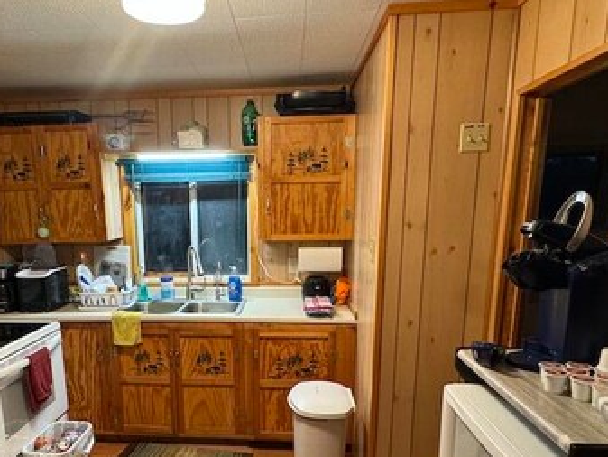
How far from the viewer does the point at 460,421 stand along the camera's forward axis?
1.19 metres

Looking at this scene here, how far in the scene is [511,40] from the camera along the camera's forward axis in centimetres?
221

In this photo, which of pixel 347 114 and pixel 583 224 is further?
pixel 347 114

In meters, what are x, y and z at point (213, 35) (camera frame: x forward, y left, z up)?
(2.39, 0.47, 0.92)

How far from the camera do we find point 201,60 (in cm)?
275

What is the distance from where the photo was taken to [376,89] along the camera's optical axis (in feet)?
8.21

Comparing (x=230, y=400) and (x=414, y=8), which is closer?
(x=414, y=8)

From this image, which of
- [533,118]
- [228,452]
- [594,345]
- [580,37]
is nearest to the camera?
[594,345]

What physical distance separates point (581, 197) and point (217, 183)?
2613 mm

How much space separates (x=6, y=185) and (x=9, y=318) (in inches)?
37.1

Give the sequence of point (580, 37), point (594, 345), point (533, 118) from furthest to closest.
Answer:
point (533, 118) → point (580, 37) → point (594, 345)

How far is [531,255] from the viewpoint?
3.99 ft

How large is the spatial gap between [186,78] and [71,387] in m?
2.18

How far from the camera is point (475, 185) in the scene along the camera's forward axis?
2.22 m

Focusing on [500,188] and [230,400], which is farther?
[230,400]

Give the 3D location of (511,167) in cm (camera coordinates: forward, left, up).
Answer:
(215, -85, 23)

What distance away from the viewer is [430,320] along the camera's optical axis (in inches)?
88.0

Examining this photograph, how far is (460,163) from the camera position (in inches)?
87.3

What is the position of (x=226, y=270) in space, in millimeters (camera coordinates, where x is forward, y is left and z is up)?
(3482, 619, -338)

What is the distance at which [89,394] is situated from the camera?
2.78m

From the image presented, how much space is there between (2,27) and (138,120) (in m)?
1.28

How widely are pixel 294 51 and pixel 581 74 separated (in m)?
1.42

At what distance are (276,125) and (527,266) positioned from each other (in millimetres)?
2126
